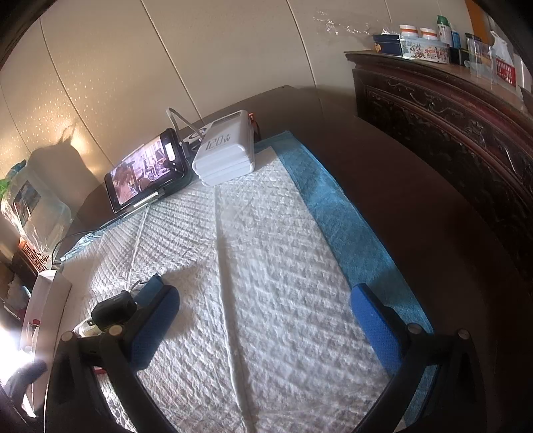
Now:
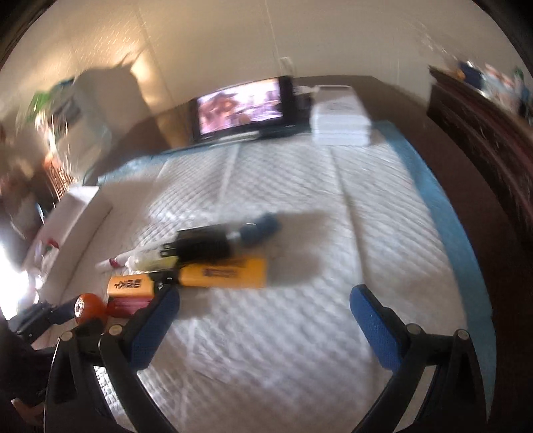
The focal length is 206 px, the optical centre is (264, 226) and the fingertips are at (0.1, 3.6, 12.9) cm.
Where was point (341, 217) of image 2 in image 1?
[213, 265]
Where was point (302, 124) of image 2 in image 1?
[192, 171]
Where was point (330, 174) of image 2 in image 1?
[210, 218]
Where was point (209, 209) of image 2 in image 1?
[124, 277]
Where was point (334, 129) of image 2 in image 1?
[215, 168]
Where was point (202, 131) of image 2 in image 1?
[119, 202]
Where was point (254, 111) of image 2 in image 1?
[150, 173]
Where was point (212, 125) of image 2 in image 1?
[123, 195]
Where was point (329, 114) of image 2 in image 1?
[206, 154]
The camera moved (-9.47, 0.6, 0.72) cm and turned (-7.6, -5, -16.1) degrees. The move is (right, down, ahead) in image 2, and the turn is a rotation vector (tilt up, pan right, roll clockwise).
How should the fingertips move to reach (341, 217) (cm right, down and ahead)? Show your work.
In image 1: (213, 265)
Lens distortion: small
Without the rotation = (213, 265) rotated by (7.6, 5, 16.1) degrees = (227, 224)
Disparity in x = 227 - 341 = -114 px
Pixels from centre = 227 - 264 = -37 px
Depth = (focal length × move right - pixels from centre × move ahead) / disparity = (206 × (-9.47) - (-37) × 0.72) / (-114) = (-1950.82 - (-26.64)) / (-114) = -1924.18 / (-114) = 16.9 cm
Right of the camera ≈ 6.6 cm
Down from the camera ≈ -0.7 cm
From the fingertips = (right, down, depth) - fingertips = (6.6, -0.7, 16.9) - (0.1, 3.6, 12.9) = (6.5, -4.3, 4.0) cm
Would the fingertips close on that exact spot? no
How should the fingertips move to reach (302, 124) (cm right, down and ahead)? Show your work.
In image 1: (192, 171)
Lens distortion: too large to triangulate
Estimated depth ≈ 24.0 cm
Right of the camera ≈ 4.9 cm
Down from the camera ≈ -13.2 cm
From the fingertips = (right, down, depth) - fingertips = (4.9, -13.2, 24.0) - (0.1, 3.6, 12.9) = (4.8, -16.8, 11.1) cm
Would the fingertips close on that exact spot? no
